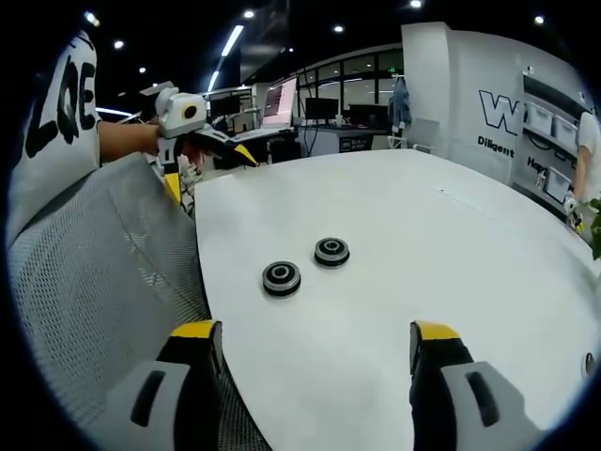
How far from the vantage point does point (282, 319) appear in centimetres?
18.3

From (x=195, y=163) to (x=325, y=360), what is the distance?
14.16 inches

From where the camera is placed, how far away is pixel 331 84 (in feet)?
11.51

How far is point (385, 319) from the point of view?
176mm

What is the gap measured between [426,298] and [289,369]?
166 mm

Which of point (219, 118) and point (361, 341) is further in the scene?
point (219, 118)

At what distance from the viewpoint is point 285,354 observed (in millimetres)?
151

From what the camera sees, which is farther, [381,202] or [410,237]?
[381,202]

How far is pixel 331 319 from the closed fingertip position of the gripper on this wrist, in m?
0.07

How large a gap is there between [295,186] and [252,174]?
205 millimetres

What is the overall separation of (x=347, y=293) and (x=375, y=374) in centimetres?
9.6

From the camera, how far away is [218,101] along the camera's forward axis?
8.702 ft

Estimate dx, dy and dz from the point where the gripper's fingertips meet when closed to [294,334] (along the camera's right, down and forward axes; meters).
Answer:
(-0.018, 0.036, 0.043)

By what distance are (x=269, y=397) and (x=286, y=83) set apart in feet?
3.22

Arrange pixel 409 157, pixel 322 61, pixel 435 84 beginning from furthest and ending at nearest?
pixel 322 61, pixel 435 84, pixel 409 157

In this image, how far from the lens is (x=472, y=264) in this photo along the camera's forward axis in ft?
0.74

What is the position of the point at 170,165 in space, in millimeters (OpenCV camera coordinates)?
(-209, -97, 234)

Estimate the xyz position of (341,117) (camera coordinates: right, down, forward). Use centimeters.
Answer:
(42.2, -147.6, 228.6)

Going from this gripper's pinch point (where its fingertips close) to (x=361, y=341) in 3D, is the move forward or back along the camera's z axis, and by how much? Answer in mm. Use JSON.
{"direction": "forward", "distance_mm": 33}

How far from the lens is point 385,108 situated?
92.99 inches

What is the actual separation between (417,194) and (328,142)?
6.541 feet

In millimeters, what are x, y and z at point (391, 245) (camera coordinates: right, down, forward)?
(121, 23, 277)

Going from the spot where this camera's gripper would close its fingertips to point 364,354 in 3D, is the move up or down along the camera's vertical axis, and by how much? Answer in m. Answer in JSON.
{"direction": "down", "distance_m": 0.048}

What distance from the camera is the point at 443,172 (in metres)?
0.65

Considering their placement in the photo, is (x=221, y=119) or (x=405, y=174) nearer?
(x=405, y=174)

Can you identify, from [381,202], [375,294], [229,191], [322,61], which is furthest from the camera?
[322,61]

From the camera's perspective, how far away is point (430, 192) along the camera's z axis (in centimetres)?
46.2
